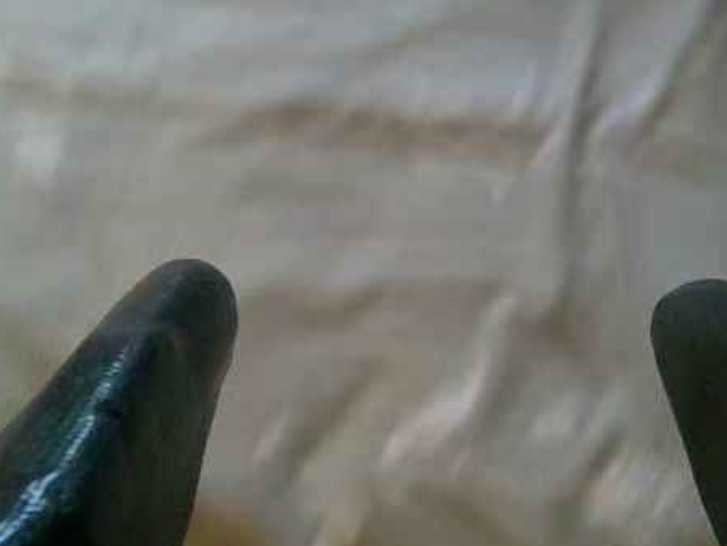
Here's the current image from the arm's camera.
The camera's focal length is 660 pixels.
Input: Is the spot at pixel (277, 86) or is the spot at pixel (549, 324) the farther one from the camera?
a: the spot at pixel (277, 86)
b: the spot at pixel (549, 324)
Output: a: the spot at pixel (277, 86)
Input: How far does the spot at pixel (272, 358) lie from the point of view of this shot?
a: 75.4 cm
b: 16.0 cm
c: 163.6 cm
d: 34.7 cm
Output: d: 34.7 cm
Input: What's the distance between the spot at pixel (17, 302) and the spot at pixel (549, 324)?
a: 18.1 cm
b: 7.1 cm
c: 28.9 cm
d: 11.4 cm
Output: c: 28.9 cm
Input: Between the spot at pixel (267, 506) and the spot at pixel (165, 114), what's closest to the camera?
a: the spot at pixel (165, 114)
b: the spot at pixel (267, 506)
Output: b: the spot at pixel (267, 506)
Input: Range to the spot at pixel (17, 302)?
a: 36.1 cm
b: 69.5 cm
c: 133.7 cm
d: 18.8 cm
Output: a: 36.1 cm
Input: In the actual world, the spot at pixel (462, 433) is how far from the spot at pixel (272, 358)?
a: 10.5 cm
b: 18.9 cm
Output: a: 10.5 cm
